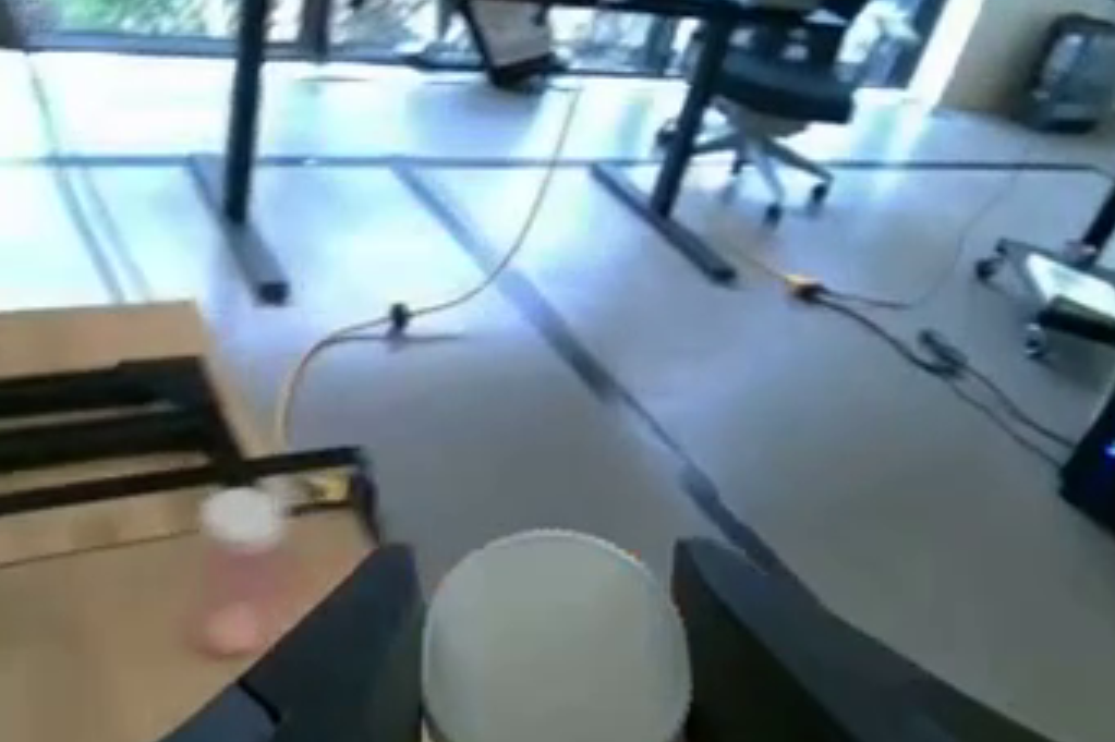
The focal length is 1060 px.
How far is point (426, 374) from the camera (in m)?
2.369
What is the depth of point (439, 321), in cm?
256.1
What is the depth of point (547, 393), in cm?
240.4
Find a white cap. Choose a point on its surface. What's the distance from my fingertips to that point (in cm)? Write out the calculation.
Where the fingertips would meet: pixel (555, 587), depth ≈ 10.9 cm
White cap: pixel (240, 514), depth ≈ 35.5 cm
Forward = object depth − fingertip depth = 35.5 − 10.9 = 24.6 cm
Right of the fingertips ≈ -8.1 cm
Down from the fingertips ≈ 1.8 cm
Distance = √(forward² + right² + down²) = √(24.6² + (-8.1)² + 1.8²) = 26.0 cm
